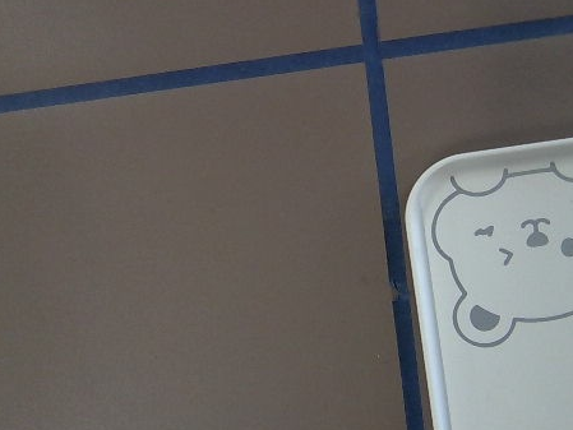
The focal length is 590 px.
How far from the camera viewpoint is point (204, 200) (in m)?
0.346

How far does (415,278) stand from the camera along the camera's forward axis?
32.7 centimetres

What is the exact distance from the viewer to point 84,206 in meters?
0.353

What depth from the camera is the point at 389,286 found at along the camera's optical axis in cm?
33.8

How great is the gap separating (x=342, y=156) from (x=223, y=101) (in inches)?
2.94

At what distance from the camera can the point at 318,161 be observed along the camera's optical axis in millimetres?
339

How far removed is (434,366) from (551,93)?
0.165 m

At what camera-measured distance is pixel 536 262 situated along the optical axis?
327 mm

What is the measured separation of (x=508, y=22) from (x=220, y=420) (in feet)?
0.920

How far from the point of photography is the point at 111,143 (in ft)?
1.146

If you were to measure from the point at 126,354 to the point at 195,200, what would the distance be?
0.331ft

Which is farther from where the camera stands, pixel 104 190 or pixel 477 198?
pixel 104 190

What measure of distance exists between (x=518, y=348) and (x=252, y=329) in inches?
5.99

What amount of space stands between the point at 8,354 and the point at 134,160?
0.465 ft

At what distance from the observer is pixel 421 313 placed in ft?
1.078

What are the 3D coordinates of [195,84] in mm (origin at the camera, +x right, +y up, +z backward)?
(-52, 74, -343)

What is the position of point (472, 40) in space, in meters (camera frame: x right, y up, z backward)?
(0.103, 0.096, -0.328)

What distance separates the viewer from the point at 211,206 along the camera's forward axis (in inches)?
13.61

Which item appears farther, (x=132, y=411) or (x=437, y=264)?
(x=132, y=411)

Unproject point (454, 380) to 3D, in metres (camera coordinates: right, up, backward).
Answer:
(0.096, -0.094, -0.333)
